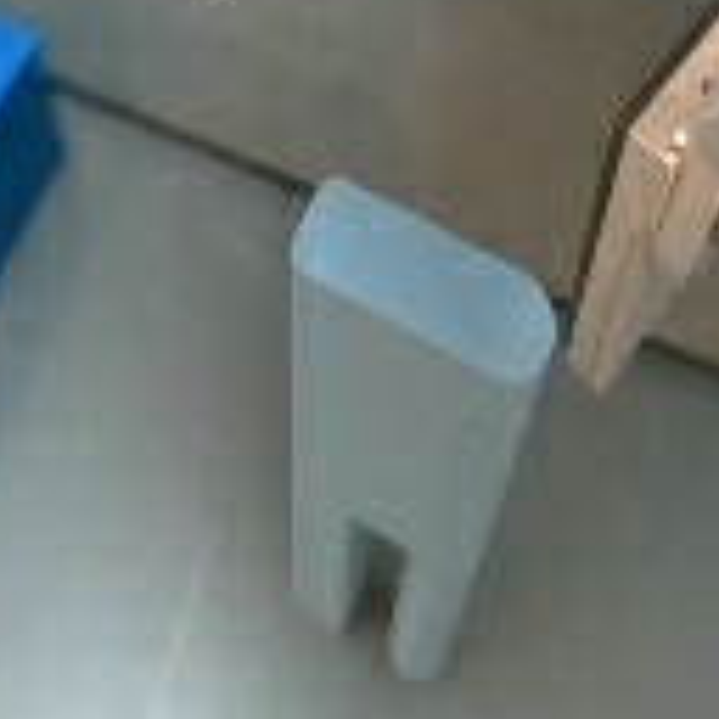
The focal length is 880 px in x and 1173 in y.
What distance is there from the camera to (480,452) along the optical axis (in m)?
0.183

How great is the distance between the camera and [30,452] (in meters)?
0.314

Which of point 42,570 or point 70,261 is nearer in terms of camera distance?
point 42,570

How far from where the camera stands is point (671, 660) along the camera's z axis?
29.9 cm

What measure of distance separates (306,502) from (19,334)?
153 mm

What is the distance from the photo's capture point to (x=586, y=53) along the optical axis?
322 millimetres

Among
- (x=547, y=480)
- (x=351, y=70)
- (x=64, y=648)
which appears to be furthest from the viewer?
(x=351, y=70)

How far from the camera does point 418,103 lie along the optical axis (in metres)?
0.340

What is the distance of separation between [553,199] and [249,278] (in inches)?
4.76

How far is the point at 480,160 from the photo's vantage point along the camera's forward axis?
0.339 metres

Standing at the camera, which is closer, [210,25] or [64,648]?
[64,648]

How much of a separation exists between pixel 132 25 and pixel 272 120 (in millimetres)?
68

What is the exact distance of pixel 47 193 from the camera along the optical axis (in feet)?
1.179

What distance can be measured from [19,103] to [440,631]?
0.698 feet

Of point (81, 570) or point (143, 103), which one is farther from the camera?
point (143, 103)

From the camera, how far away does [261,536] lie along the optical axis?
1.008 ft

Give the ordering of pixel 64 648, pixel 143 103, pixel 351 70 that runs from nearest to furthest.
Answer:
pixel 64 648 < pixel 351 70 < pixel 143 103

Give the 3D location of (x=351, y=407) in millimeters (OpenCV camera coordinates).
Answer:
(-2, 8, 195)

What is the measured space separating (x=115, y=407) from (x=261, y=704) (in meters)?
0.098

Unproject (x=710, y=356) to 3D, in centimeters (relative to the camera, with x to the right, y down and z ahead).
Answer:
(13.4, -0.1, 33.6)

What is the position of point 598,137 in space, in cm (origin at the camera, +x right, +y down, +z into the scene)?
(9.0, -6.3, 32.7)

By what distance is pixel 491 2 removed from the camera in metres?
0.326
